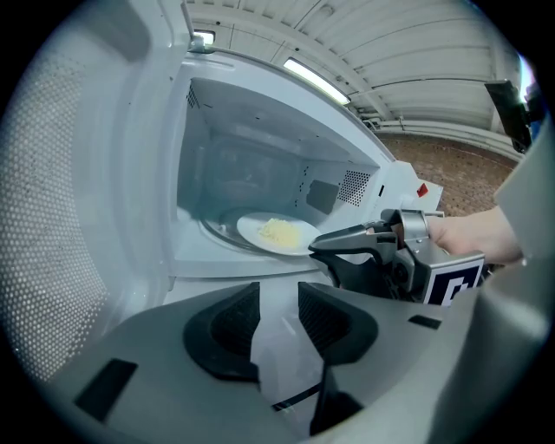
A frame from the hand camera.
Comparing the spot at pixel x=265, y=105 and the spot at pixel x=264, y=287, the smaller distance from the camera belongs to the spot at pixel x=265, y=105.
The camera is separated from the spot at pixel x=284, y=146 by 32 cm.
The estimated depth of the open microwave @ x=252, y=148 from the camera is 32 cm.
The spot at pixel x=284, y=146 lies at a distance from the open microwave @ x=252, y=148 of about 8 cm.
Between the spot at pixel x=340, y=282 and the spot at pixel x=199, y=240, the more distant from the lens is the spot at pixel x=199, y=240.
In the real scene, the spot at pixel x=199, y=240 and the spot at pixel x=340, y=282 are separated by 18 cm, point to point.
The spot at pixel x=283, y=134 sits 25 cm from the camera.
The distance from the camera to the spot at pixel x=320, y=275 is 24 cm.
